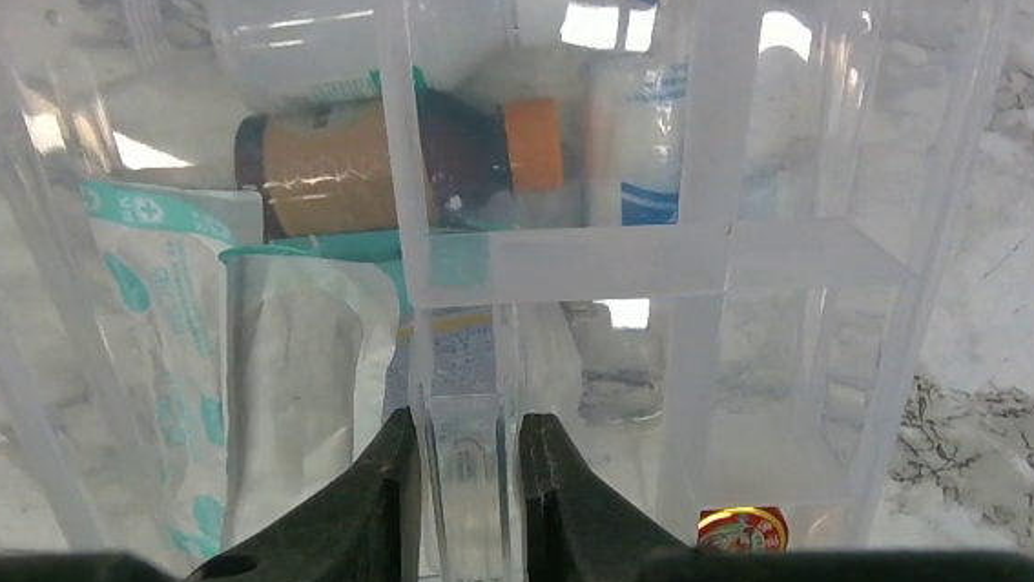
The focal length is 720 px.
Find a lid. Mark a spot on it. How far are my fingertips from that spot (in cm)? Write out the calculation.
Where the fingertips would meet: pixel (475, 420), depth ~ 14.9 cm
Lid: pixel (531, 119), depth ~ 22.3 cm
Ahead = object depth - fingertip depth = 22.3 - 14.9 = 7.4 cm
Right of the fingertips ~ 1.4 cm
Down from the fingertips ~ -8.4 cm
Straight-line distance = sqrt(ahead**2 + right**2 + down**2) = sqrt(7.4**2 + 1.4**2 + (-8.4)**2) = 11.3 cm
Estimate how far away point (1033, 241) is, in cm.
26.8
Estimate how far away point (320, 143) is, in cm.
21.9
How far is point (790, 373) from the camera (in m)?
0.298
